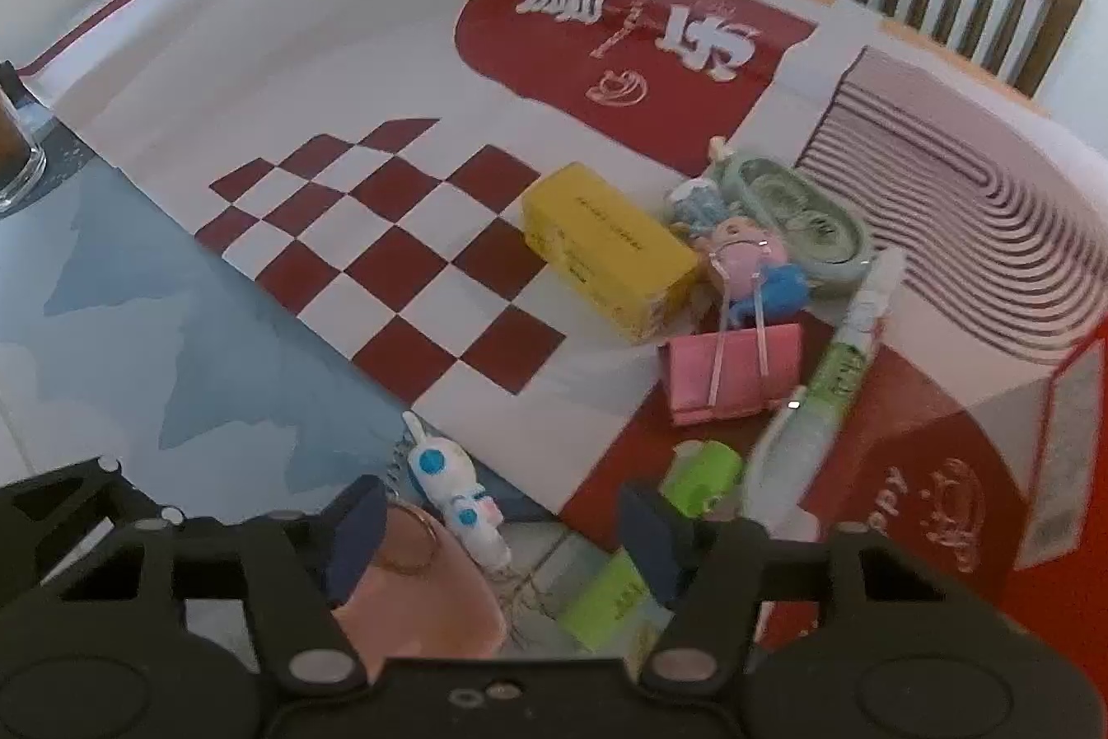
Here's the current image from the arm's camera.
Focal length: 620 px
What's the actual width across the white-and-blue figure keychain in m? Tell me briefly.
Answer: The white-and-blue figure keychain: about 0.017 m.
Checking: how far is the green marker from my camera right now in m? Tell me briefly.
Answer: It's roughly 0.173 m from the lens.
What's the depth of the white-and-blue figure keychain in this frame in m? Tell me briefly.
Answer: Somewhere near 0.185 m.
